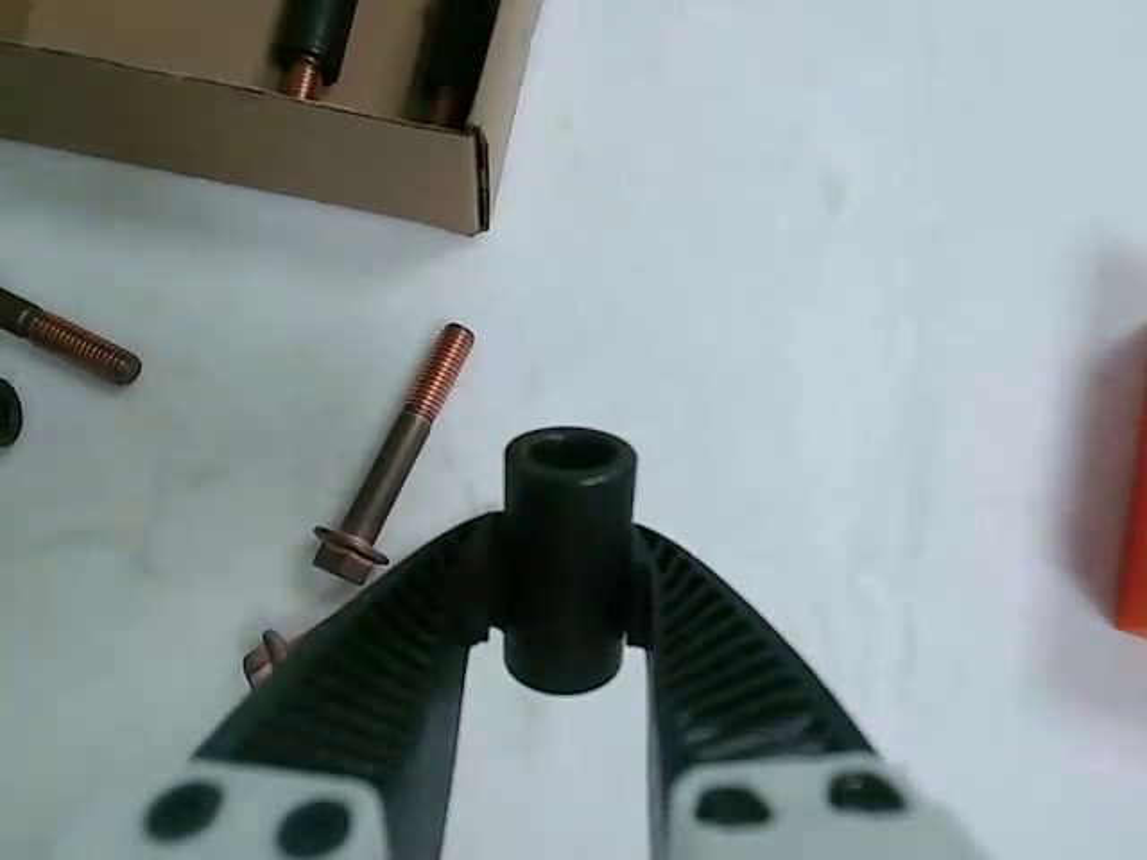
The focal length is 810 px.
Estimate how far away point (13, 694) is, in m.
0.202
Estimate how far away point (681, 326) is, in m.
0.239
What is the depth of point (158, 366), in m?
0.222
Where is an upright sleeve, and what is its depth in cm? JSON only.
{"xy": [572, 477], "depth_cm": 11.9}
